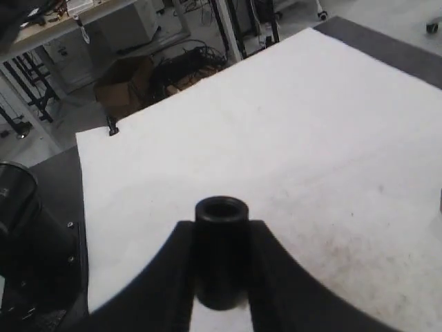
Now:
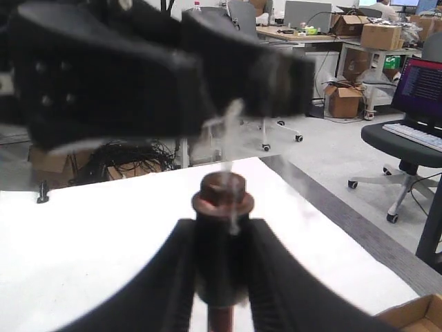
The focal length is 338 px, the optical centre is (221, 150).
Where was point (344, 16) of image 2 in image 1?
out of view
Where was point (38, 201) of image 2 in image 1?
[110, 134]
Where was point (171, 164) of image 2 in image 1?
[225, 66]
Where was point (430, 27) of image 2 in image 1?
out of view
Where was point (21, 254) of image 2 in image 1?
[110, 182]
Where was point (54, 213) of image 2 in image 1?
[127, 141]
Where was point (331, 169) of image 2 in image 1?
[403, 17]
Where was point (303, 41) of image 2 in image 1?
out of view
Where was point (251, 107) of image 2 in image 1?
moved
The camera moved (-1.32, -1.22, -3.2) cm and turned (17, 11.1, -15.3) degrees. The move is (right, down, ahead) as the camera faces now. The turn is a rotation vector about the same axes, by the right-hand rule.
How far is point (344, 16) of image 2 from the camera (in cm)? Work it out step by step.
Match in image 1: out of view, so can't triangulate
Estimated depth ≈ 347.5 cm
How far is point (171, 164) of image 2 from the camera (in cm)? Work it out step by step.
Match in image 1: (225, 66)
Lens distortion: small
Corrected for the turn = (225, 66) rotated by (-17, -11.1, 15.3) degrees = (169, 162)
Parallax in x = 169 - 171 = -2 px, too small to triangulate
Estimated depth ≈ 221.6 cm
